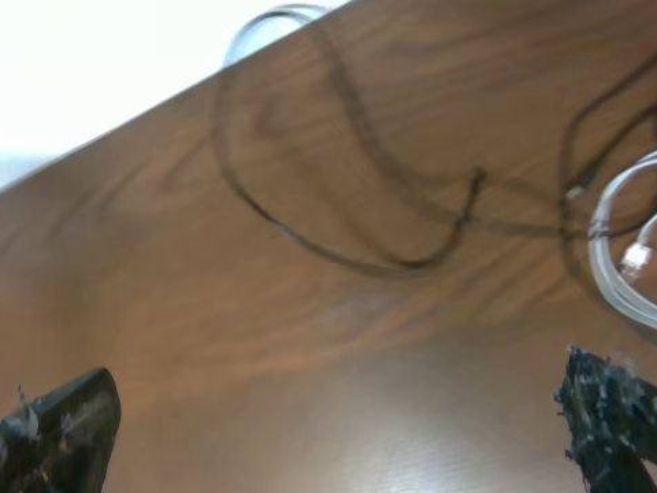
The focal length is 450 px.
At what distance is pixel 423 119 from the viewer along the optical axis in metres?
0.42

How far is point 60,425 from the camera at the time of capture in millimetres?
76

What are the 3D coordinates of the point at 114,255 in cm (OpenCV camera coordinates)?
(-26.7, 1.1, 55.0)

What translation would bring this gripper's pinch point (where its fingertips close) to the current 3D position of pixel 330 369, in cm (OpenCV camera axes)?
(0.2, 8.5, 33.8)

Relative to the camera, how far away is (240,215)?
1.605 ft

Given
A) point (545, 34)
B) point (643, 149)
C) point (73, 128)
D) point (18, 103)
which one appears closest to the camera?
point (643, 149)

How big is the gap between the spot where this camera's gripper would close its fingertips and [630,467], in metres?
0.06

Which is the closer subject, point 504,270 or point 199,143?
point 504,270

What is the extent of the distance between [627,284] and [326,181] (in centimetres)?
27.9

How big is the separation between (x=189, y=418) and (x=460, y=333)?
30.6 cm

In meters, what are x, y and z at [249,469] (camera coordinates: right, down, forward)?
(-0.081, 0.228, 0.453)

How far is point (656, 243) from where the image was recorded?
0.35m

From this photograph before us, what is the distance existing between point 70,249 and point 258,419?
1.119ft

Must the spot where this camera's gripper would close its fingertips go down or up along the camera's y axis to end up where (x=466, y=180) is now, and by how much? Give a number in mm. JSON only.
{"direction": "up", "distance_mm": 95}

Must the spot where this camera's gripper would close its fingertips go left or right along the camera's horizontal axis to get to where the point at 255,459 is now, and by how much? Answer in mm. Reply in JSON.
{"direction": "left", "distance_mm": 74}

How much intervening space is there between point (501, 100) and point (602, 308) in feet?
0.65

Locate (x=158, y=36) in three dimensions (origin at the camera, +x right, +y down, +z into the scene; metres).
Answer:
(-0.172, -0.213, 0.445)

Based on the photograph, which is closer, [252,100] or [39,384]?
[252,100]

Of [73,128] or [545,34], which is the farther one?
[73,128]

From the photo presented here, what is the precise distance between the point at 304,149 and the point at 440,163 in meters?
0.14

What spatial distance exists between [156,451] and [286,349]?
20.1 cm

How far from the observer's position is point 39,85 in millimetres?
467

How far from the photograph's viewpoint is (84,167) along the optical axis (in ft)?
1.92

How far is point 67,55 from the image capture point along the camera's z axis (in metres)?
0.44

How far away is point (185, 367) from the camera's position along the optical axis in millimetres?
494

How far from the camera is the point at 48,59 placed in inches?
17.15

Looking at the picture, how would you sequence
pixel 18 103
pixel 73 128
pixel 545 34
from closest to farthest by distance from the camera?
pixel 545 34 → pixel 18 103 → pixel 73 128
